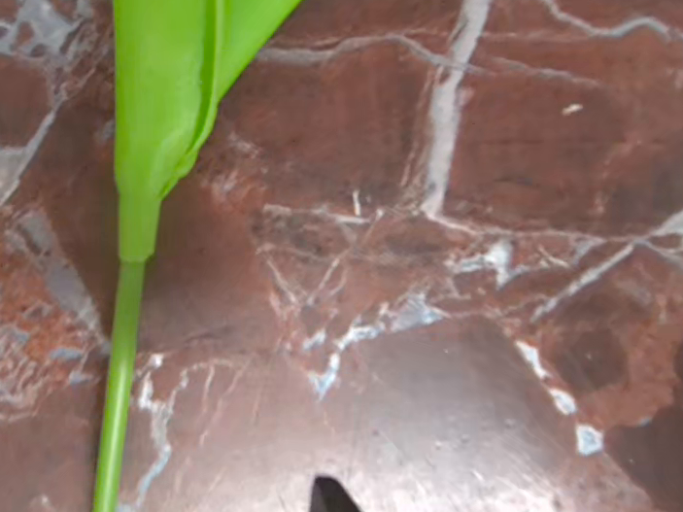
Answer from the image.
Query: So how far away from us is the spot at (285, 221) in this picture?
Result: About 128 millimeters from the camera.
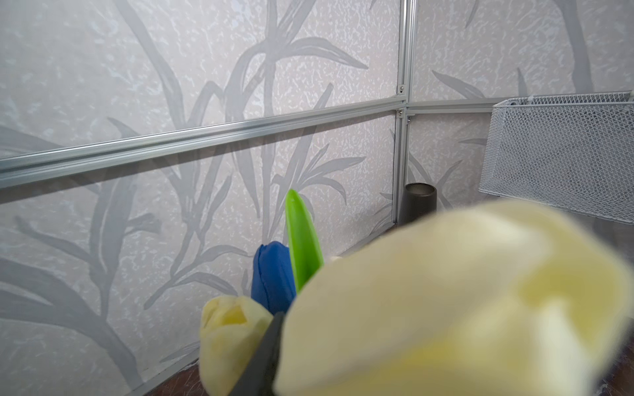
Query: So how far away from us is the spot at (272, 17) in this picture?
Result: About 418 millimeters from the camera.
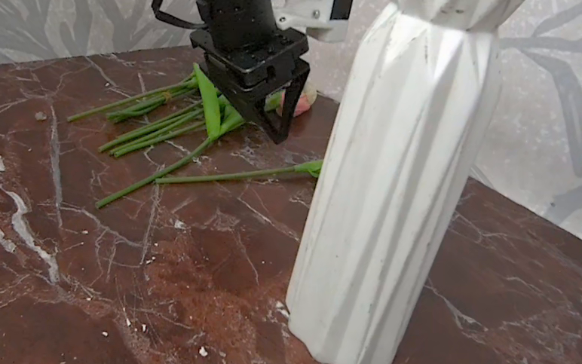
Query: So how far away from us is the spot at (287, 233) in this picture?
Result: About 468 millimeters from the camera.
